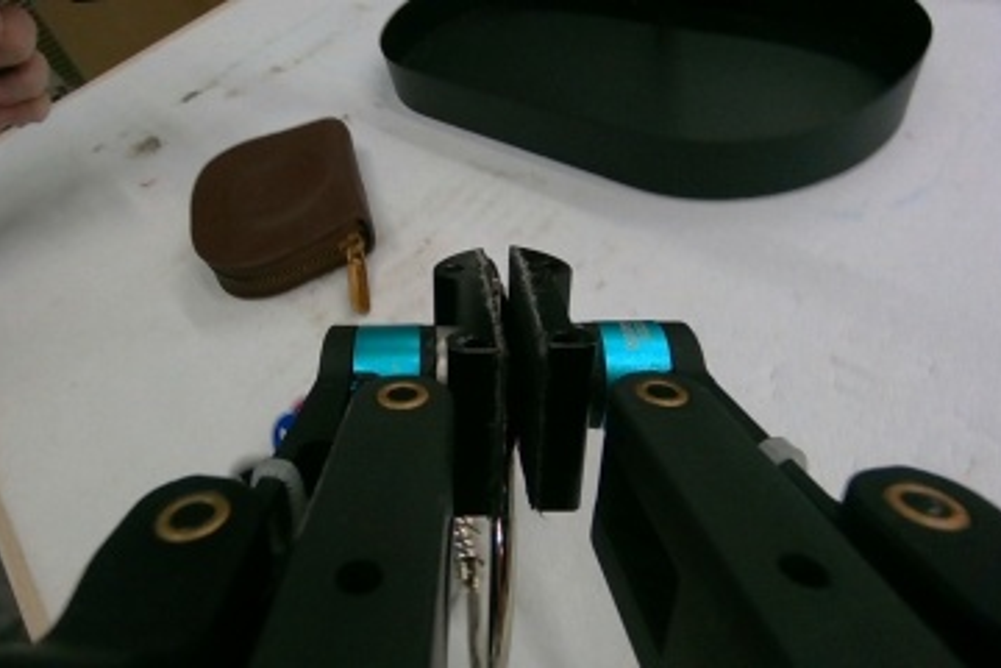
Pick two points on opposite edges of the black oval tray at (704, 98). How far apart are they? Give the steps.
Real span ≈ 24.7 cm
Edge pixels: (401, 98), (907, 98)
Span in the image = 907 − 401 = 506 px
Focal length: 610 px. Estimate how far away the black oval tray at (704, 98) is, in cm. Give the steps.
Distance from the camera = focal length × real span ÷ span in the image = 610 × 24.7 ÷ 506 = 29.8 cm
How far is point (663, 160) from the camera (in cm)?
25.1
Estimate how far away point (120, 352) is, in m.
0.291
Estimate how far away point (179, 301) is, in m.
0.303
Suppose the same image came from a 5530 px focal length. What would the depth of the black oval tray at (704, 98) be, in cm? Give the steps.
Distance from the camera = focal length × real span ÷ span in the image = 5530 × 24.7 ÷ 506 = 269.9 cm
